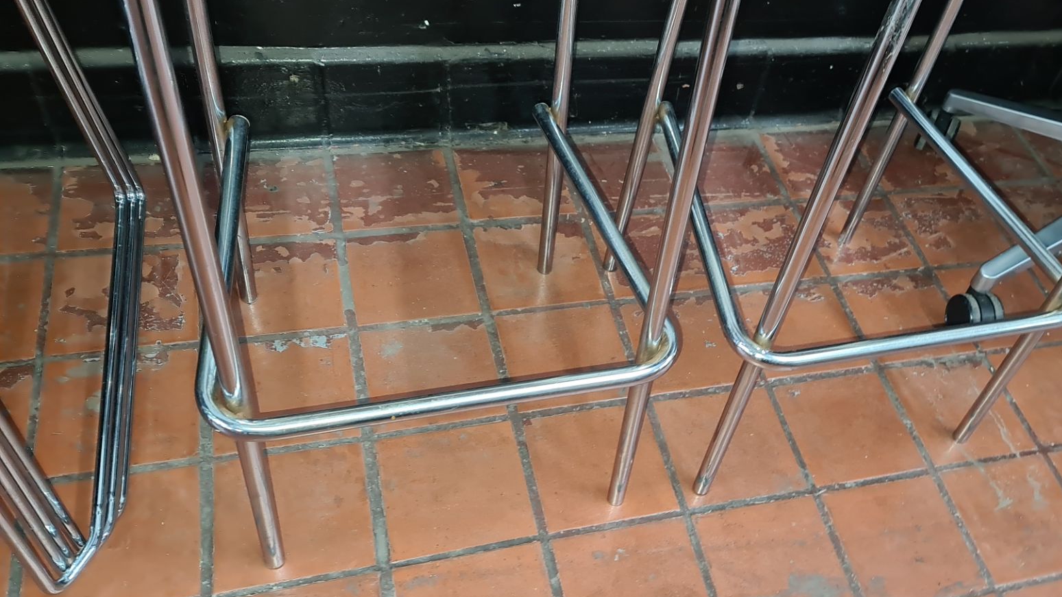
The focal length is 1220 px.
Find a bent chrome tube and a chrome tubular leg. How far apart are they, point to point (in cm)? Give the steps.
Bent chrome tube: at (441, 398), depth: about 108.3 cm
Chrome tubular leg: at (186, 167), depth: about 88.1 cm
Gap across the image: about 23.1 cm
Depth gap = 108.3 - 88.1 = 20.2 cm
Distance = sqrt(gap across the image^2 + depth gap^2) = sqrt(23.1^2 + 20.2^2) = 30.7 cm
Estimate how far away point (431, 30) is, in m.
1.56
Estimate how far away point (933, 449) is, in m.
1.45
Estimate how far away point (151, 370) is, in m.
1.34
